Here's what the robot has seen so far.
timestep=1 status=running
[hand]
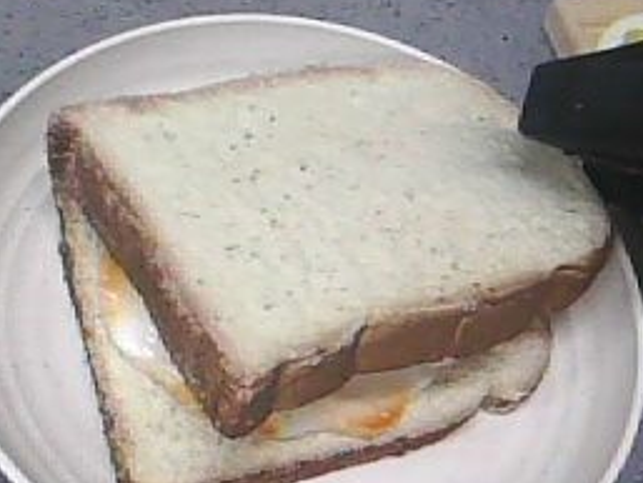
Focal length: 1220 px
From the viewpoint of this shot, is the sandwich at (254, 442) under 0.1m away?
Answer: No
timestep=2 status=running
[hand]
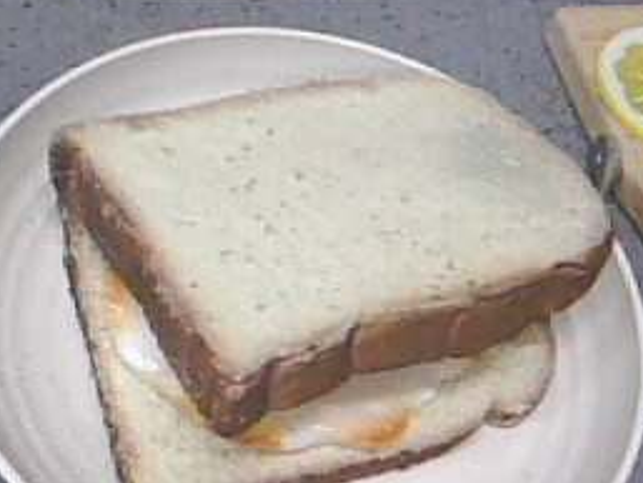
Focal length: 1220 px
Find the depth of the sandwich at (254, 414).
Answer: Estimated at 0.288m.
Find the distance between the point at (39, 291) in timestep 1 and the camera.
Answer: About 0.341m.
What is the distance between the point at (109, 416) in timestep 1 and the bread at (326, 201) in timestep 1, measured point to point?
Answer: The distance is about 0.078m.
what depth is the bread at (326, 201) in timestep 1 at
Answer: Maybe 0.320m.
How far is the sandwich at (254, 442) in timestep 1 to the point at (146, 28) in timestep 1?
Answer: Best guess: 0.138m.
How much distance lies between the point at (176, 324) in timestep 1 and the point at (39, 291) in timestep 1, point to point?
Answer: Approximately 0.066m.
